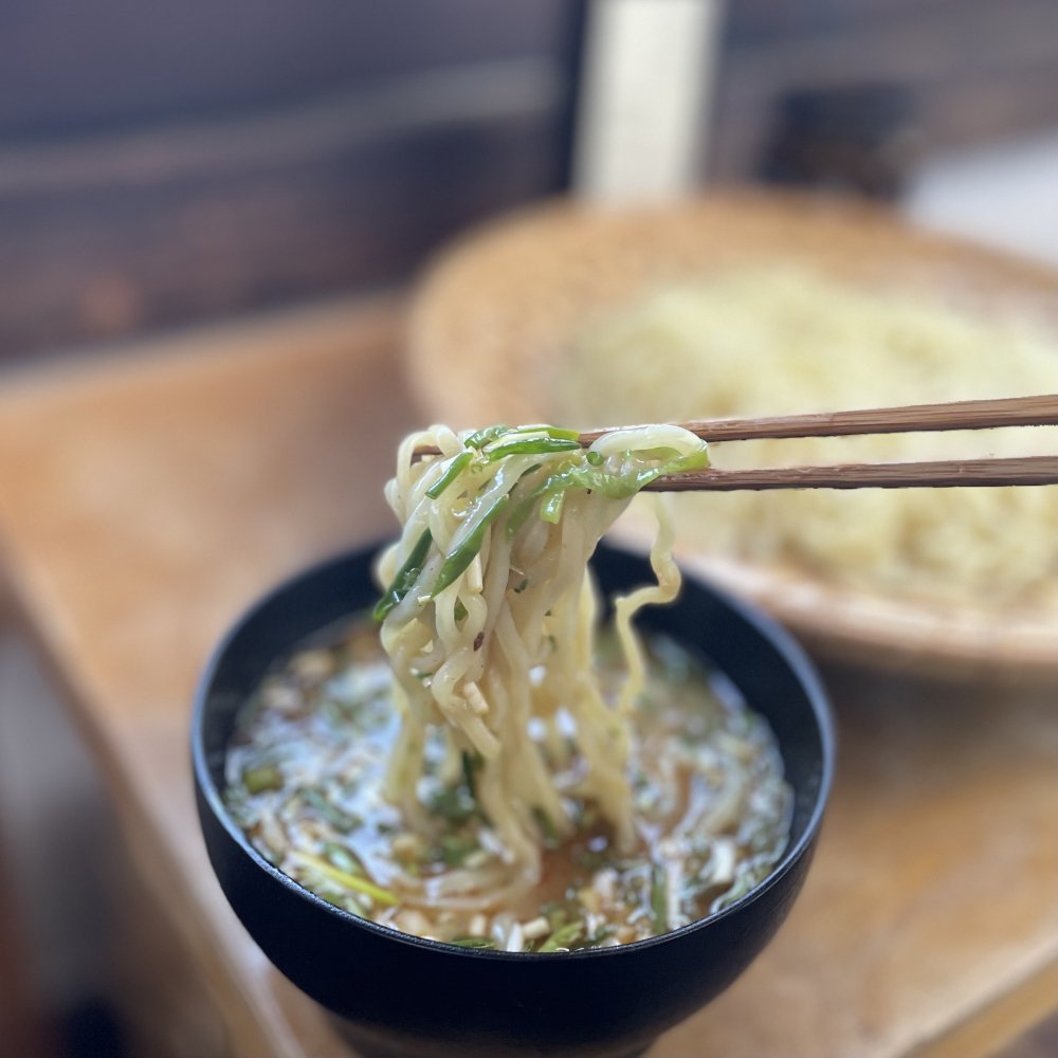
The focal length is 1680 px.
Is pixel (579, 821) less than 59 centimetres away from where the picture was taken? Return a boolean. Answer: True
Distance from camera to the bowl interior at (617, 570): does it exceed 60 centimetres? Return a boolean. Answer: False
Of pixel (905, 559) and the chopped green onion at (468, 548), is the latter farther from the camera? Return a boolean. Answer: False
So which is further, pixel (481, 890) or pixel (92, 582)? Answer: Pixel (92, 582).
